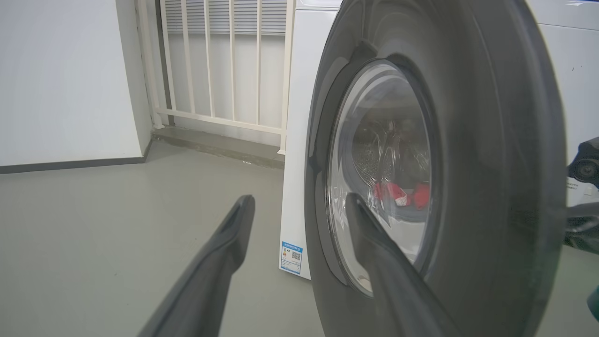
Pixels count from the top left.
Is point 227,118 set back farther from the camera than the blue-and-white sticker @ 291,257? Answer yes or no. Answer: Yes.
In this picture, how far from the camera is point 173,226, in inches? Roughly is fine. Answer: 35 in.
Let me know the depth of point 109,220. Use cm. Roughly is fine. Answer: 91 cm.
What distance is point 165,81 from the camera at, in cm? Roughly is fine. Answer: 134 cm.
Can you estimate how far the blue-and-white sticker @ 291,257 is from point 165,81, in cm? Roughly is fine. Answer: 129 cm.
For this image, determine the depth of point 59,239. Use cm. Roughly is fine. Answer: 78 cm.
